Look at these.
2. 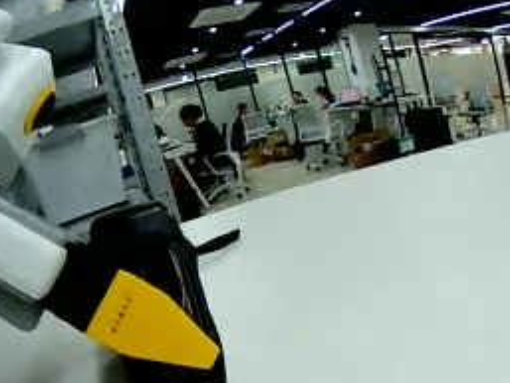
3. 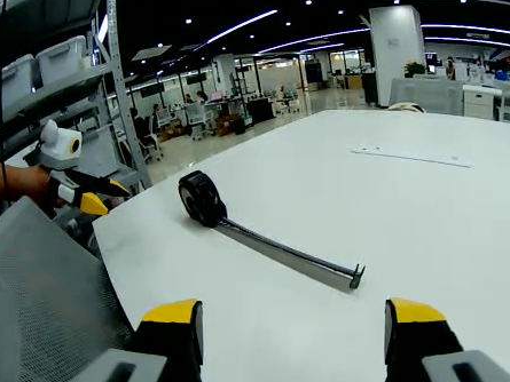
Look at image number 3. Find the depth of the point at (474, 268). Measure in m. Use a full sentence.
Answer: The camera sees the point at (474, 268) at a depth of 0.17 m.
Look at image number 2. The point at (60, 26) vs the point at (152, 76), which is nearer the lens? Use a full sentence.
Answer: Out of the point at (60, 26) and the point at (152, 76), closest to the camera is the point at (60, 26).
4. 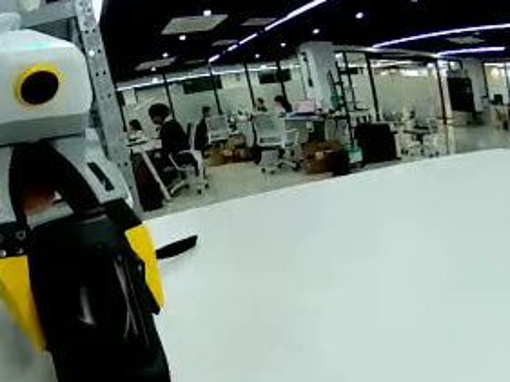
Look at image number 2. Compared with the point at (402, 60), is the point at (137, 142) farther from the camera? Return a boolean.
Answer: false
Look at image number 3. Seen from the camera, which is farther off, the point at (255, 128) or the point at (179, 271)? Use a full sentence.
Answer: Comparing the point at (179, 271) and the point at (255, 128), the more distant object is the point at (255, 128).
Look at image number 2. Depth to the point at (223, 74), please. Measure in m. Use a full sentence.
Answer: From where the picture was taken, the point at (223, 74) is about 5.84 m away.
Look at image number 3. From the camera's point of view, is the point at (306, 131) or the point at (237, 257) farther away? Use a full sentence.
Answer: Comparing the point at (306, 131) and the point at (237, 257), the more distant object is the point at (306, 131).
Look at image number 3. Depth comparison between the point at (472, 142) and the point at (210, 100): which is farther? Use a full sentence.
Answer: From the camera's viewpoint, the farther of the point at (472, 142) and the point at (210, 100) is the point at (210, 100).
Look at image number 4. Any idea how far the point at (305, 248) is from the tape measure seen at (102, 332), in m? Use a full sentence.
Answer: The direct distance between the point at (305, 248) and the tape measure seen at (102, 332) works out to 0.22 m.
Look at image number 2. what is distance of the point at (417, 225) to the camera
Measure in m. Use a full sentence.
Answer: The range from the camera to the point at (417, 225) is 0.33 m.
